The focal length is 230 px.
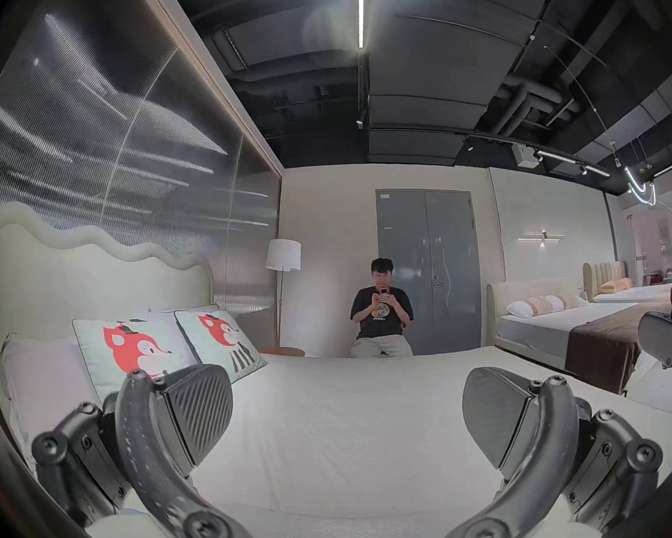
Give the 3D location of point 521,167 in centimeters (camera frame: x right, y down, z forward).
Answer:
(322.5, -177.2, 285.3)

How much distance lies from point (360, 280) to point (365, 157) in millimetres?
1831

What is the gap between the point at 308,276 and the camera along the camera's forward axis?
3042mm

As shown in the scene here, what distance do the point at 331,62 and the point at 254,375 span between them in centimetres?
307.1

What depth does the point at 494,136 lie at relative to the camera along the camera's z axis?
210.2cm

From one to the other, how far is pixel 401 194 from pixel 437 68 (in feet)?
6.003

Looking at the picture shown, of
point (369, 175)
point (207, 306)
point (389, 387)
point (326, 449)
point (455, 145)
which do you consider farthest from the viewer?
point (369, 175)

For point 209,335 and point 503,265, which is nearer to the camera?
point 209,335

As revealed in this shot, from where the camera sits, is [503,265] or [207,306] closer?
[207,306]

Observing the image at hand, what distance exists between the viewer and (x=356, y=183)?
10.273ft

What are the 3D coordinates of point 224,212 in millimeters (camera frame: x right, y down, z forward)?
(-990, -488, 1832)

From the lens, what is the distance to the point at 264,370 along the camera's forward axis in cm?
111.4

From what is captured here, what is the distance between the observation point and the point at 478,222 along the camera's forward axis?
2862 millimetres

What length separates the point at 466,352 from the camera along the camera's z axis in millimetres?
1229

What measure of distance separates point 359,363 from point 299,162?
3.089 meters

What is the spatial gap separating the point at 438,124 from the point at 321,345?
3.126m

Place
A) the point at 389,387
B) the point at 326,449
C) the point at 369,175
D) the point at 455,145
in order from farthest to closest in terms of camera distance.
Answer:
the point at 369,175
the point at 455,145
the point at 389,387
the point at 326,449

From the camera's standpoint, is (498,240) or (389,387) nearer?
(389,387)

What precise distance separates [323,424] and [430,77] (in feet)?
8.385

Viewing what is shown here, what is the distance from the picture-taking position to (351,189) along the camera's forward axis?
312.8 centimetres

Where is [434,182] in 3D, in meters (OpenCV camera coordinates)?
(1.430, -1.267, 2.998)

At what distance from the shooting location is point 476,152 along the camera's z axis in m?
2.974

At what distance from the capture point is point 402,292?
198.7 centimetres
